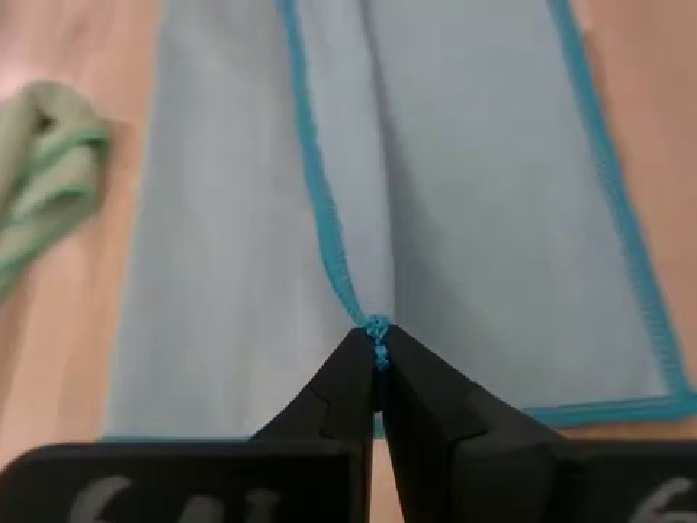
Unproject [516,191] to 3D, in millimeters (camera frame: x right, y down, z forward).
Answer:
(61, -26, 175)

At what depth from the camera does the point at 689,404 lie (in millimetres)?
135

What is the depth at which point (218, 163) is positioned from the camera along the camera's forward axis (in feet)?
0.778

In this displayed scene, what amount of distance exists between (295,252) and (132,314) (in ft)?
0.305

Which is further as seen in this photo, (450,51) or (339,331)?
(450,51)

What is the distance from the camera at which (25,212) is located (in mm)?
266

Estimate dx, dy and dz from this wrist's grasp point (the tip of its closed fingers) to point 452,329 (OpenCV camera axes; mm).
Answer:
(31, 4, 57)

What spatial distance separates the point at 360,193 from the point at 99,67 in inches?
9.71

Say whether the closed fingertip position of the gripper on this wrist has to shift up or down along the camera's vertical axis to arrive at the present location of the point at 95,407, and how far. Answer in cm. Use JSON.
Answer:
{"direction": "down", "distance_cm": 5.1}

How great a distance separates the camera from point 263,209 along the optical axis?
218mm

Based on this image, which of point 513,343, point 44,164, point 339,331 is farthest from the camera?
point 44,164

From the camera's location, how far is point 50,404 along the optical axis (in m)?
0.235

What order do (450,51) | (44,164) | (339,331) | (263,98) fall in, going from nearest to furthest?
(339,331)
(450,51)
(263,98)
(44,164)

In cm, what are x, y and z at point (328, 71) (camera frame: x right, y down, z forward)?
(-0.9, -8.9, 22.0)

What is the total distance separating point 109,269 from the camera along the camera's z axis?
24.9cm

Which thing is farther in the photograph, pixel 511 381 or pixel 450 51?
pixel 450 51

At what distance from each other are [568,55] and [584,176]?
2.05 inches

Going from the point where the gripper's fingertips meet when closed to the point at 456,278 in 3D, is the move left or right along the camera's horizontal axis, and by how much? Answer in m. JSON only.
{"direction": "right", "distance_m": 0.033}

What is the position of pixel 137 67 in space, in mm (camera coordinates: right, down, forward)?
(-138, -126, 299)

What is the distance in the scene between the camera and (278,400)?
7.23 inches

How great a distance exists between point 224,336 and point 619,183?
16.3 cm

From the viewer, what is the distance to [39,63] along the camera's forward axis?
35.6 cm

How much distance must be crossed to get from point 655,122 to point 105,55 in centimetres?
33.1

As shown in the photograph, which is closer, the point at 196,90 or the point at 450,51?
the point at 450,51

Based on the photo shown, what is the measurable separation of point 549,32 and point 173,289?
0.198 metres

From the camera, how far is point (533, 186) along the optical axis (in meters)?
0.173

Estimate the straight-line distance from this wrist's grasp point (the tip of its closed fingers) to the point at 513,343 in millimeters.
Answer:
69
